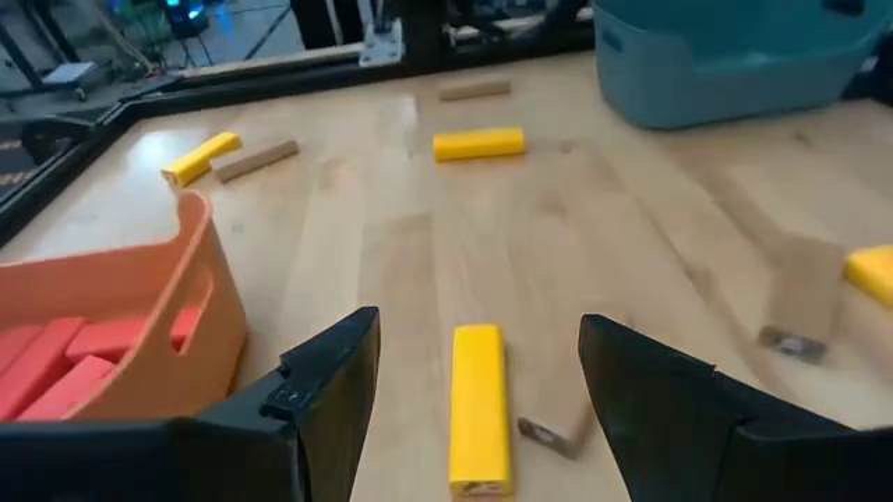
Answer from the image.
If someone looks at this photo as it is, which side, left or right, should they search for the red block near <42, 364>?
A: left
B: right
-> A: left
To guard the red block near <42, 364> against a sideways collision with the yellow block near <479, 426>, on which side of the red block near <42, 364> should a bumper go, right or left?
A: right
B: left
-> A: right
